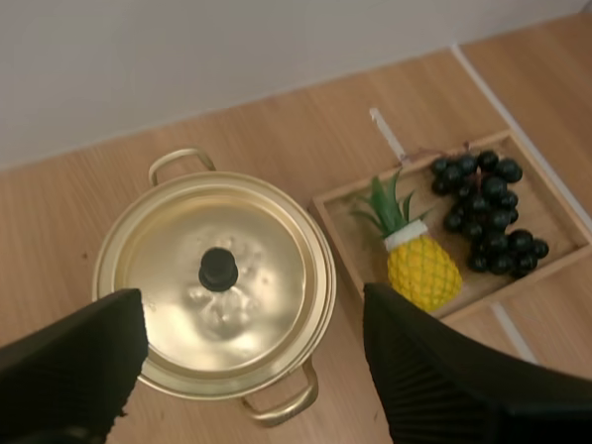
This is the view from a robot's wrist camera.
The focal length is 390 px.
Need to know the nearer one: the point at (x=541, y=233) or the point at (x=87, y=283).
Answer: point at (x=87, y=283)
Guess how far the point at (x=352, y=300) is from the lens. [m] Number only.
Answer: 0.36
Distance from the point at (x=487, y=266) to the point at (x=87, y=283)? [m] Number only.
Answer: 0.36
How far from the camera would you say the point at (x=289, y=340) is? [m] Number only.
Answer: 0.28
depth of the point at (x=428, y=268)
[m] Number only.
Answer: 0.32
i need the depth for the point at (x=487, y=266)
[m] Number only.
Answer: 0.36
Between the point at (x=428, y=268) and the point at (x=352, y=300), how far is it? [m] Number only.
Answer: 0.08
